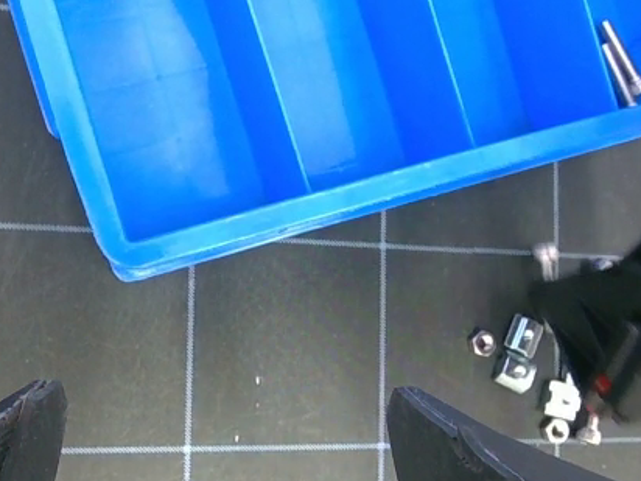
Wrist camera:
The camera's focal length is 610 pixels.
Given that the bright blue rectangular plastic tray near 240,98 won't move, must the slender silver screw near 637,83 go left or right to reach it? Left.
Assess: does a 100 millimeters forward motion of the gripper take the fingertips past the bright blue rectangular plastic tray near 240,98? Nope.
